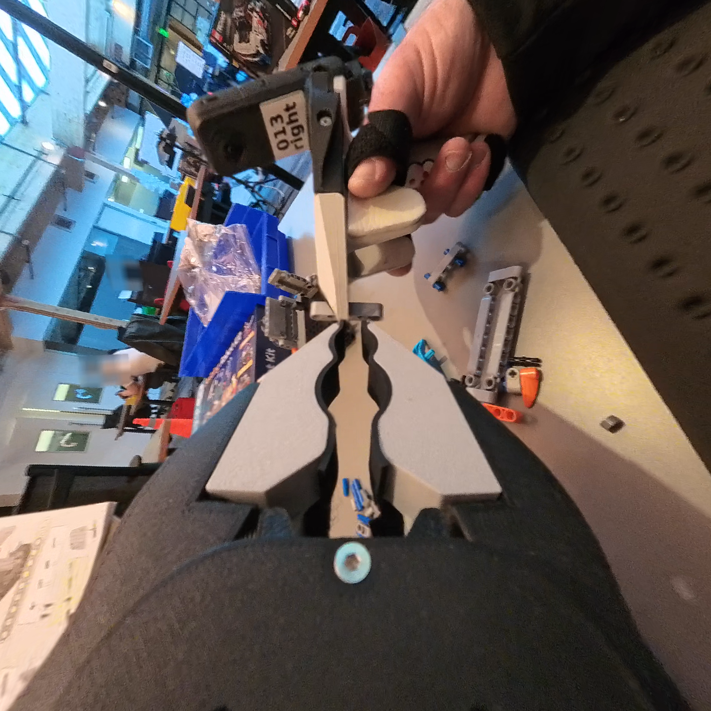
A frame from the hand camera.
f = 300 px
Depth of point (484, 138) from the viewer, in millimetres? 180 mm
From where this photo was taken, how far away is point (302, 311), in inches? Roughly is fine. 16 in
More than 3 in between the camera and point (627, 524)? yes
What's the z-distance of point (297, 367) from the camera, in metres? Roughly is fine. 0.10 m
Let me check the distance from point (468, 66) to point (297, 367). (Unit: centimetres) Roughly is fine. 18 cm
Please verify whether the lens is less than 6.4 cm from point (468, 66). no
